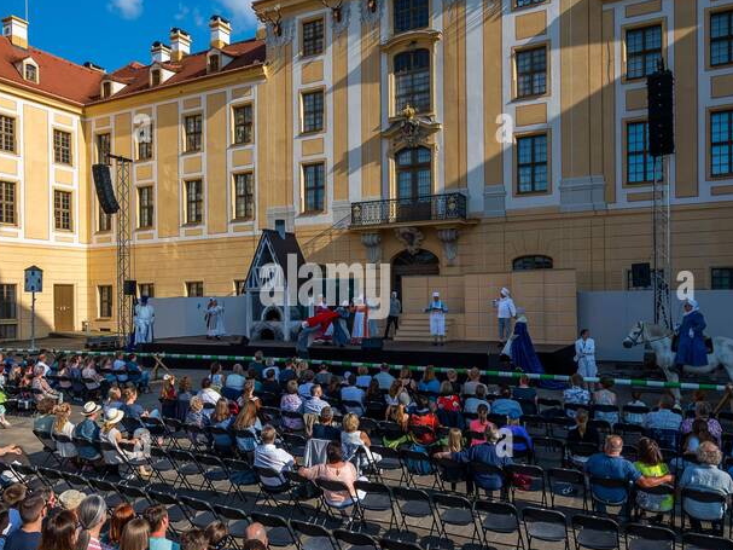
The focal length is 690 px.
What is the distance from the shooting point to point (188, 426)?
965cm

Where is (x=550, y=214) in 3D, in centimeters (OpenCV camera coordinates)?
(694, -219, 2720)

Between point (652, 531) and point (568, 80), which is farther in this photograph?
point (568, 80)

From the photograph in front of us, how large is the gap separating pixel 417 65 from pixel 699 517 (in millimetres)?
26125

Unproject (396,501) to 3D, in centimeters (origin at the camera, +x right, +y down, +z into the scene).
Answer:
(34, 266, 785)

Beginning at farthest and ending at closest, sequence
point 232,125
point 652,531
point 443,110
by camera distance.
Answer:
point 232,125 → point 443,110 → point 652,531

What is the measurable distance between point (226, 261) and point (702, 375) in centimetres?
2283

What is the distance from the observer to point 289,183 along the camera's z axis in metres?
32.4

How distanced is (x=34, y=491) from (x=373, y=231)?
24113 millimetres

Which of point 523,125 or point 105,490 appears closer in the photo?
point 105,490

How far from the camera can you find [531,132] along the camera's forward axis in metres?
27.9

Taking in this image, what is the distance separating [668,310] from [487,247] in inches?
337

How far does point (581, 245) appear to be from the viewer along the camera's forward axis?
26523mm

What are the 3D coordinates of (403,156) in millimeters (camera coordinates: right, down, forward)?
(1490, -4883, 29931)

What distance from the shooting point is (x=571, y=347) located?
19.5m

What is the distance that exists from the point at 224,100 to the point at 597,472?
31410mm

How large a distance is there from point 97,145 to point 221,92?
8.59 meters

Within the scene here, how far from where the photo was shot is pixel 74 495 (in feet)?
22.1

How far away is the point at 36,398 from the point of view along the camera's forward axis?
15244 mm

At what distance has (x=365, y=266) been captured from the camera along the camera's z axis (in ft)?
96.3

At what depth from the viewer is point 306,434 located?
9.75 m

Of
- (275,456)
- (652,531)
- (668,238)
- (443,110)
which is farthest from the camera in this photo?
(443,110)

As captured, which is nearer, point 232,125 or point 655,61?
point 655,61
